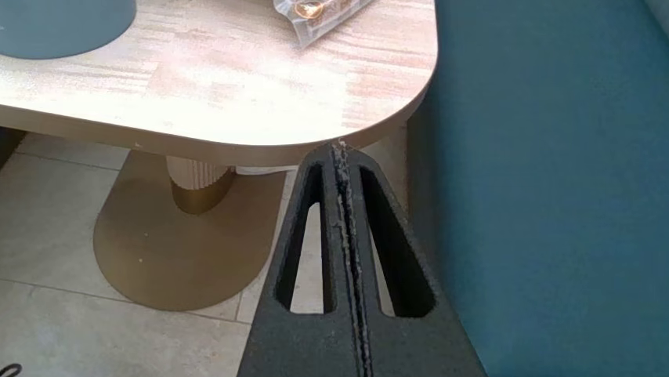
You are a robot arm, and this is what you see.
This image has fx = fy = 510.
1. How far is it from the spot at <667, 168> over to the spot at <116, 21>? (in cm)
80.5
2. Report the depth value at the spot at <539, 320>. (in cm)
59.9
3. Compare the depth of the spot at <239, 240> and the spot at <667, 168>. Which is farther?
spot at <239, 240>
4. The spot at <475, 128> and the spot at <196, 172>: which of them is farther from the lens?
spot at <196, 172>
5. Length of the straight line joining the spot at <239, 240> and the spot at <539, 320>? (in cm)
61.0
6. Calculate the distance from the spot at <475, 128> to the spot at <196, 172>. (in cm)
52.7
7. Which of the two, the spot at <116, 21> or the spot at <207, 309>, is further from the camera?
spot at <207, 309>
